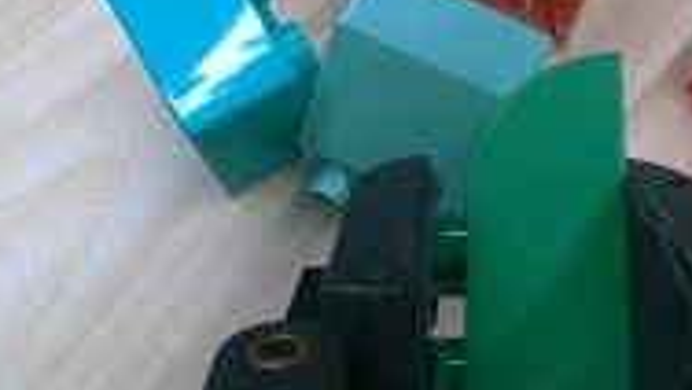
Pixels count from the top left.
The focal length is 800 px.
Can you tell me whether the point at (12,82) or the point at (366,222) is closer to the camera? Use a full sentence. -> Comparing the point at (12,82) and the point at (366,222), the smaller distance from the camera belongs to the point at (366,222).
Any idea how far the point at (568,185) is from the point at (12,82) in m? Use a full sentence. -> Measured point to point, the point at (568,185) and the point at (12,82) are 0.115 m apart.
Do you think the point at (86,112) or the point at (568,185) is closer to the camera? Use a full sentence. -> In the depth comparison of the point at (86,112) and the point at (568,185), the closer one is the point at (568,185).
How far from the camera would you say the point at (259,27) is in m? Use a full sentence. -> In camera coordinates, the point at (259,27) has a depth of 0.126 m.
